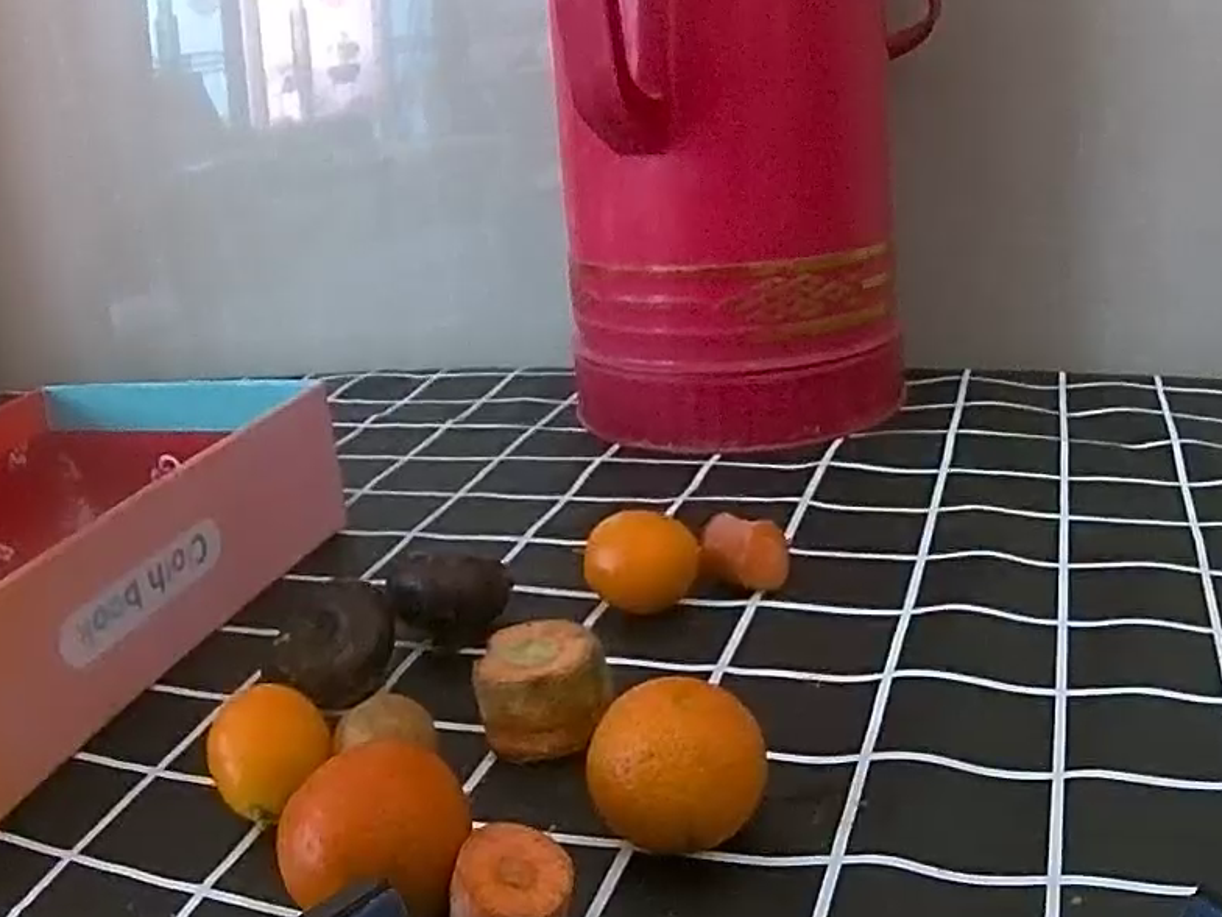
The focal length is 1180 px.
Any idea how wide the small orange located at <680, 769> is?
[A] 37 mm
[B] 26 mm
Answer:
[A]
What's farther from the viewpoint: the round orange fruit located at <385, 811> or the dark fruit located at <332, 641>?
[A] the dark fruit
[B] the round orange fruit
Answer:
[A]
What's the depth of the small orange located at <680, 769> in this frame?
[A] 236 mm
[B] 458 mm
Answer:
[A]
